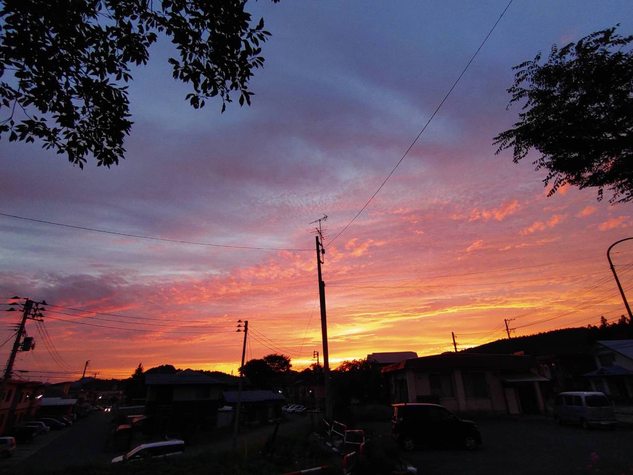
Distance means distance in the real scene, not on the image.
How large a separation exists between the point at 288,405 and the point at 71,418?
4115cm

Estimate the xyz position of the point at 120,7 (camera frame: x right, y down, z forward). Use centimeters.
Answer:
(-327, -383, 539)

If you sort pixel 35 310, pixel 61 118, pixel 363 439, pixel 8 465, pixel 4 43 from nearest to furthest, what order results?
pixel 4 43
pixel 61 118
pixel 363 439
pixel 8 465
pixel 35 310

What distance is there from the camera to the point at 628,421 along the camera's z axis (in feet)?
61.5

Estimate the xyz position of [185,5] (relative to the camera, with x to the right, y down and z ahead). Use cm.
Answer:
(-221, -393, 548)

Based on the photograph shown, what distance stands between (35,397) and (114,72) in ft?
210

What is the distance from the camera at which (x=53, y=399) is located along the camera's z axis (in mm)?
66062

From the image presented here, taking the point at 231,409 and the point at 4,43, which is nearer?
the point at 4,43

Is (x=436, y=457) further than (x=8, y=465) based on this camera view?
No

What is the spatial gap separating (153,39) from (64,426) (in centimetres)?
6639

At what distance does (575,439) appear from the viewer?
14320 millimetres

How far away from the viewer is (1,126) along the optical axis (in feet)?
16.0

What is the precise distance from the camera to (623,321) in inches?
2601

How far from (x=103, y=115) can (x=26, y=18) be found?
5.10ft

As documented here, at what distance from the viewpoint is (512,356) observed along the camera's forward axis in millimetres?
24688

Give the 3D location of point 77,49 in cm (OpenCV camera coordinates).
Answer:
(-390, -306, 529)

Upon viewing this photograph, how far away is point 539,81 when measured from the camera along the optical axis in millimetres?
8898

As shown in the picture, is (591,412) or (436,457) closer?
(436,457)

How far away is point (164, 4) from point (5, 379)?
34135 millimetres

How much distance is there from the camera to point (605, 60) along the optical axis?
313 inches

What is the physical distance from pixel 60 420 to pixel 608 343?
81093mm

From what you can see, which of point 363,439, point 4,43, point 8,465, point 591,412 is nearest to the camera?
point 4,43

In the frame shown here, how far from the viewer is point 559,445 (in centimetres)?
1305
